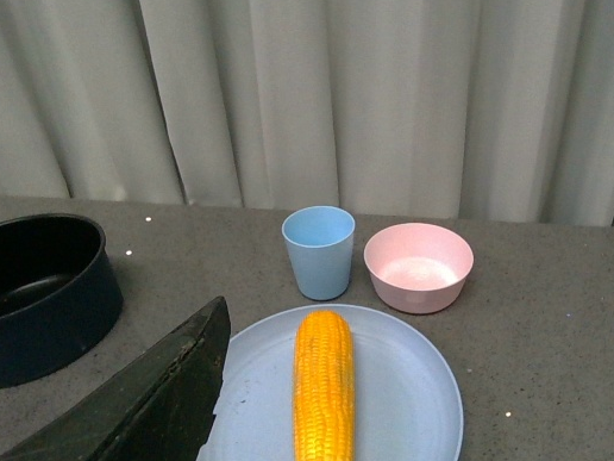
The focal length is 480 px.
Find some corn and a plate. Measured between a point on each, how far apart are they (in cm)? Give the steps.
Corn: at (324, 393), depth ≈ 36.6 cm
Plate: at (405, 411), depth ≈ 39.9 cm
Difference in the image plane ≈ 7.1 cm
Depth difference = 39.9 - 36.6 = 3.3 cm
Total distance = √(difference in the image plane² + depth difference²) = √(7.1² + 3.3²) = 7.8 cm
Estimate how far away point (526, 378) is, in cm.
43.5
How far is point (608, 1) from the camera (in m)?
0.540
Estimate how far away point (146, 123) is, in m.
0.640
